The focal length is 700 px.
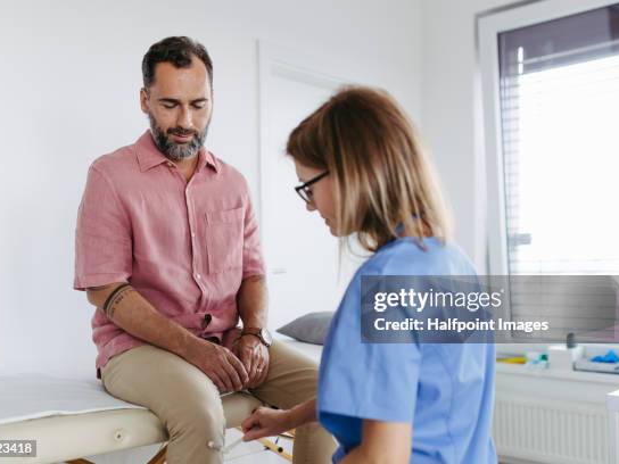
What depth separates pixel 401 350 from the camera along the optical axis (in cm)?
95

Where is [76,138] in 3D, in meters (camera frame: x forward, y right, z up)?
(2.33, -0.77, 0.31)

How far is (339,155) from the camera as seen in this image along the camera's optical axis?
40.6 inches

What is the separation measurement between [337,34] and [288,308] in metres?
1.36

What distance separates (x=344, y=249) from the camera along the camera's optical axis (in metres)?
1.18

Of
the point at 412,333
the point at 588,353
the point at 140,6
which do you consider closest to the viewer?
the point at 412,333

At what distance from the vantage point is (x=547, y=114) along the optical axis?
3.53 m

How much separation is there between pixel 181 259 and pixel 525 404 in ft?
6.86

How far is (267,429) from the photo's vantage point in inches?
53.4

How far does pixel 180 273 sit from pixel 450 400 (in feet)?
3.57

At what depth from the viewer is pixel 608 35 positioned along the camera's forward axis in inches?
131

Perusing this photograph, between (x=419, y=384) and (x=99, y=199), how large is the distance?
1.15 metres

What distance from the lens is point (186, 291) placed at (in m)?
1.93

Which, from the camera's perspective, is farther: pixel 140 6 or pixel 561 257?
pixel 561 257

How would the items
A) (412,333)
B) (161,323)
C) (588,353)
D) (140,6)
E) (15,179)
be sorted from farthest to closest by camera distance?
(588,353)
(140,6)
(15,179)
(161,323)
(412,333)

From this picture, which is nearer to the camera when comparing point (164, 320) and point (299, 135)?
point (299, 135)

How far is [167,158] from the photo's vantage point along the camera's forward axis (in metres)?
2.00

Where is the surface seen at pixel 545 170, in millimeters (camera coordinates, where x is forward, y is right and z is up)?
(3541, 1179, 310)

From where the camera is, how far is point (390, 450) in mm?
917

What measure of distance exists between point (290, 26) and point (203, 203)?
4.74 ft

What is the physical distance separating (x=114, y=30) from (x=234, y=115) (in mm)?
623

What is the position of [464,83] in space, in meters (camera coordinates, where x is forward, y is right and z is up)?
(3.82, 0.84, 0.80)

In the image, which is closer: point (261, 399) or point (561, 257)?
point (261, 399)
